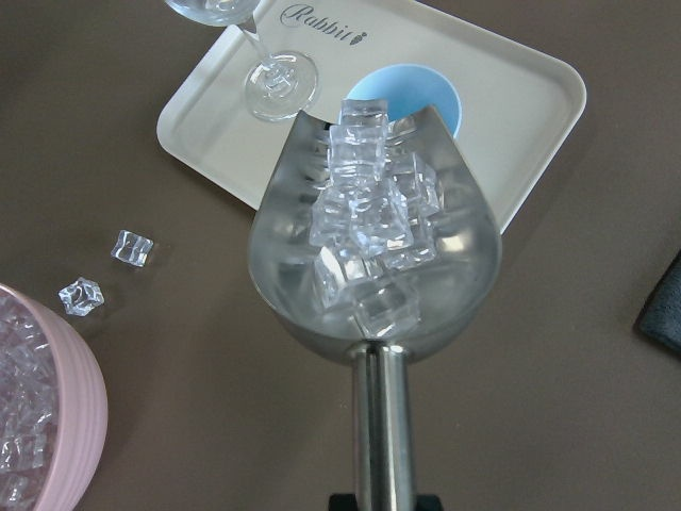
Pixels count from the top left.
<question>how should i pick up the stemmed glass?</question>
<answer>gently, by the stem</answer>
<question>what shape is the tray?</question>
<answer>it's a rectangle with rounded corners.</answer>
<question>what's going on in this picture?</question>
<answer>a metal scoop full of clear ice-like cubes is held over a brown surface, with a pink tub of more cubes on the left and a cream tray holding a stemmed glass and a light-blue cup.</answer>
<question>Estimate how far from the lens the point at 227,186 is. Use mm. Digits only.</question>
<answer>406</answer>
